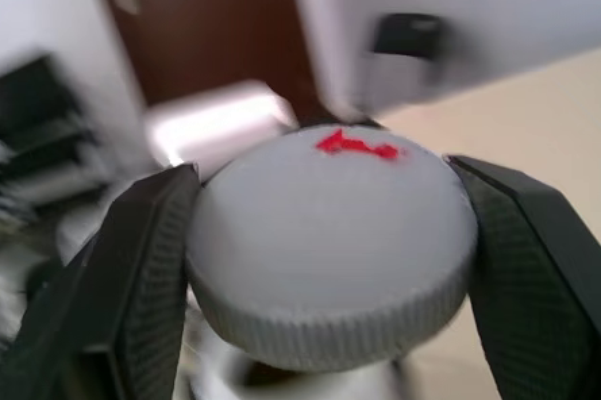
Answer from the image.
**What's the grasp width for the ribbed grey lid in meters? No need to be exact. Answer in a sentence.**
The ribbed grey lid has a width of 0.04 m.

